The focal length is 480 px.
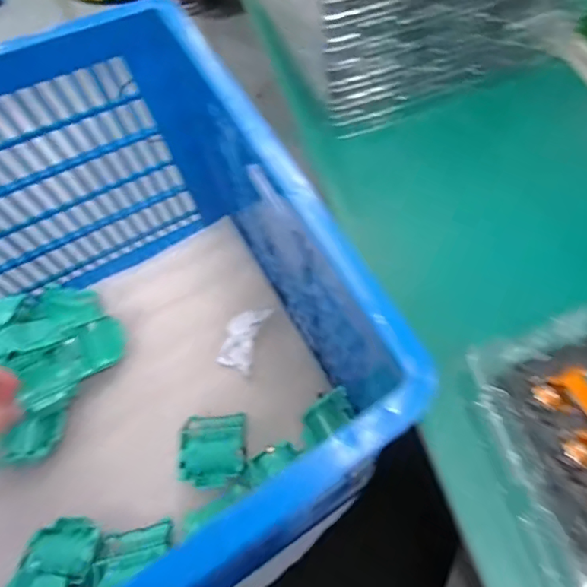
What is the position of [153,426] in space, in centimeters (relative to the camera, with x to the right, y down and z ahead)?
(-18.4, 17.6, 75.0)

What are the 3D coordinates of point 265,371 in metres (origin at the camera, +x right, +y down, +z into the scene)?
(-0.033, 0.110, 0.768)

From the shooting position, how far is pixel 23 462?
27.16 inches

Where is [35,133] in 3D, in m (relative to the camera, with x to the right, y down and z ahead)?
(-0.274, -0.180, 0.552)

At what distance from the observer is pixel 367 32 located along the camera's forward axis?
14.29 inches

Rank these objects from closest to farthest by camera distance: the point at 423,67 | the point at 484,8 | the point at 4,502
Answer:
1. the point at 484,8
2. the point at 423,67
3. the point at 4,502

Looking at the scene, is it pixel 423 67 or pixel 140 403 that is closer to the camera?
pixel 423 67

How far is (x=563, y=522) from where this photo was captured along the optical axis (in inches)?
11.14

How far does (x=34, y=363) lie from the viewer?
690 millimetres

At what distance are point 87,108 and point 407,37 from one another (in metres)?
0.372

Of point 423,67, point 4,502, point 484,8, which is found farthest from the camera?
point 4,502

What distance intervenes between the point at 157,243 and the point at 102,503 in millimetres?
372

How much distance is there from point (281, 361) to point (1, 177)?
431 millimetres

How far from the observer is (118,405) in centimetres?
73.8

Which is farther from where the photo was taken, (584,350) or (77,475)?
(77,475)

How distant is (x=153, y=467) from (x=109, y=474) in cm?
5.4

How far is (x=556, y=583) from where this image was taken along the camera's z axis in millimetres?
285

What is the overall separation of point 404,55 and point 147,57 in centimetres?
29.8

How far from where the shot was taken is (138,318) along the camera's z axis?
29.40 inches

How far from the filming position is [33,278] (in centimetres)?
73.8

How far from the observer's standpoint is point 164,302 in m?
0.753

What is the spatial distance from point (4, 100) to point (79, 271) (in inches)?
12.19

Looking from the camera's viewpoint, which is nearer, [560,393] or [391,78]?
[560,393]
